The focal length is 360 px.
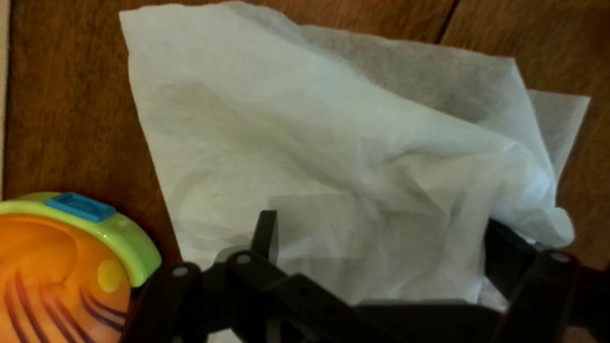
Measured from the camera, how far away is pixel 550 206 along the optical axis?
5.65 inches

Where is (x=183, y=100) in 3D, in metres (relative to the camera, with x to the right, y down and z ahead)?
(-0.052, -0.030, 0.152)

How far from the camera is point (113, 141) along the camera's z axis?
0.16m

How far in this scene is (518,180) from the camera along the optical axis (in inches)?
5.44

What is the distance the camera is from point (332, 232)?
0.525 feet

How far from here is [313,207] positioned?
16.0 centimetres

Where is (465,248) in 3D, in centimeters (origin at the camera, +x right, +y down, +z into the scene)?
(6.6, 3.2, 14.7)

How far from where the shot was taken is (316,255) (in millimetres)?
162

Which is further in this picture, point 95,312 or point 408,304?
point 95,312

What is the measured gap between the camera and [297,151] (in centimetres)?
15.4

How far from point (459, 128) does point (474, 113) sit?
0.01 metres

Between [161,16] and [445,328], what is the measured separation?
0.15 metres

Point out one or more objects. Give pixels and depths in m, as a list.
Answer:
- paper towel [329, 158]: 0.151 m
- orange toy [58, 269]: 0.128 m
- counter [67, 119]: 0.160 m

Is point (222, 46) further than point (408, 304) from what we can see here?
Yes

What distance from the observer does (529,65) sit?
142 mm

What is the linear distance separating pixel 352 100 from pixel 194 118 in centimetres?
6.8

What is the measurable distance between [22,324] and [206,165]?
0.08 metres
